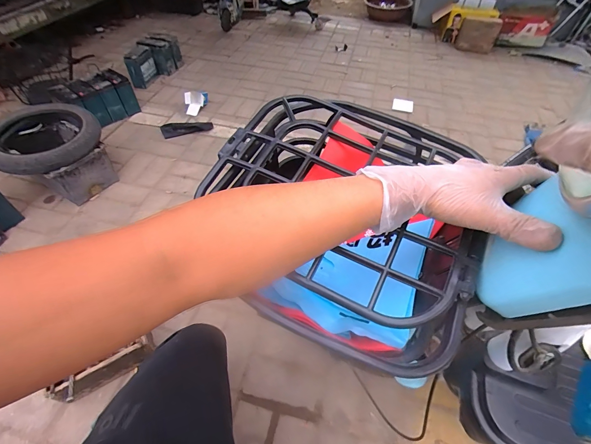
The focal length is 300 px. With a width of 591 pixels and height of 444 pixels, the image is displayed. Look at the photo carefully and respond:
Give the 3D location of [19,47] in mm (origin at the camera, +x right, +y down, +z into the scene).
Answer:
(-1444, -914, 1594)

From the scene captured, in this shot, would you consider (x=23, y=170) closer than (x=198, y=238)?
No

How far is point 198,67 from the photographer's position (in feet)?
6.429

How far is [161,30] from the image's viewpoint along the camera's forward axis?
2.177 meters

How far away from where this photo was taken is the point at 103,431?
0.458 metres

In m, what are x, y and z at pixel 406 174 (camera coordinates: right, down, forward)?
(0.100, -0.043, 0.274)

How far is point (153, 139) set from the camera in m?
1.398

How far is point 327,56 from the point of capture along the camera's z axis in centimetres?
206.8

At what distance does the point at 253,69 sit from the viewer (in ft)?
6.061

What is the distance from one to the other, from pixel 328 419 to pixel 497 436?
373 millimetres

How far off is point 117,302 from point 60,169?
1.072m

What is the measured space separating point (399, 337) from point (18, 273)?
34.2cm

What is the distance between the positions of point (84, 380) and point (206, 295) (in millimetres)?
678

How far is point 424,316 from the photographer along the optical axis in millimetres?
272

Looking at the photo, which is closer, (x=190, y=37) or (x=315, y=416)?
(x=315, y=416)

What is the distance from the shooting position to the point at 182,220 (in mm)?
240

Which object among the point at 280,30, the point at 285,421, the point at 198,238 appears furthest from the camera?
the point at 280,30

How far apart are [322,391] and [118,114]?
148.0cm

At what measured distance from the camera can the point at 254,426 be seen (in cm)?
71.2

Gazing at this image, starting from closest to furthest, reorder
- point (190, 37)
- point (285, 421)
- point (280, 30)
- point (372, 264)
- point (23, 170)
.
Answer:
point (372, 264), point (285, 421), point (23, 170), point (190, 37), point (280, 30)

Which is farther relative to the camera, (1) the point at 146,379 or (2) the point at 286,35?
(2) the point at 286,35

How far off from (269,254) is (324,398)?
25.17 inches

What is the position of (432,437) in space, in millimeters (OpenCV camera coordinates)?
(318, 500, 705)
